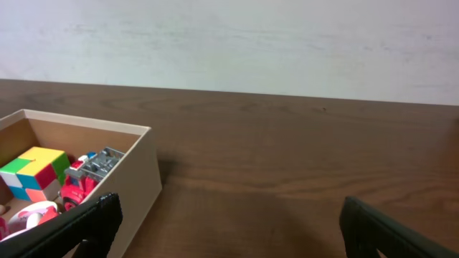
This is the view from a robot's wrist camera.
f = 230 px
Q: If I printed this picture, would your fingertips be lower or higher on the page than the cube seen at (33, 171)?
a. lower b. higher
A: a.
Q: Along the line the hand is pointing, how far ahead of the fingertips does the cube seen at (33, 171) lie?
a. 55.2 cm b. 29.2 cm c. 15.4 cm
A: c.
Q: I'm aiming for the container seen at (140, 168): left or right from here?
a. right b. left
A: b.
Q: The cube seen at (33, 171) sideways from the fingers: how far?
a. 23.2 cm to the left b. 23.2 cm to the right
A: a.
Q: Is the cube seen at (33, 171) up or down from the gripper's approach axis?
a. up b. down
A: b.
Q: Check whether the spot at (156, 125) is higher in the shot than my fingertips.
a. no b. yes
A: b.
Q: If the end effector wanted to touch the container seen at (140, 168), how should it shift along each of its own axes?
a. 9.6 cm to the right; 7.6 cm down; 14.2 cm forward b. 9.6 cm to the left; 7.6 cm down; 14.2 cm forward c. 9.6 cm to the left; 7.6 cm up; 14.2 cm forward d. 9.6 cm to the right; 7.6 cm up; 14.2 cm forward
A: b.
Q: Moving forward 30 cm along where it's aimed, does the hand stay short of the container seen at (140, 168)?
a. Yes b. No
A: b.
